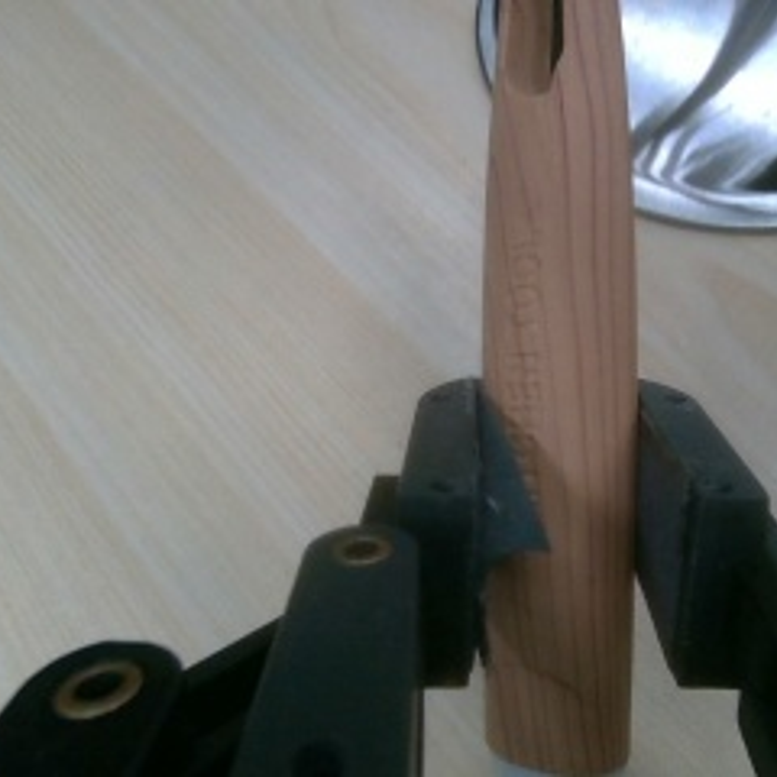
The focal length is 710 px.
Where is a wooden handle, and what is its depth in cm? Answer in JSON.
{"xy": [558, 189], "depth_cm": 8.9}
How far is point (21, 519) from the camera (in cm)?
16.3
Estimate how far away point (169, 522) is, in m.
0.16
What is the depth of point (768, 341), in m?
0.16
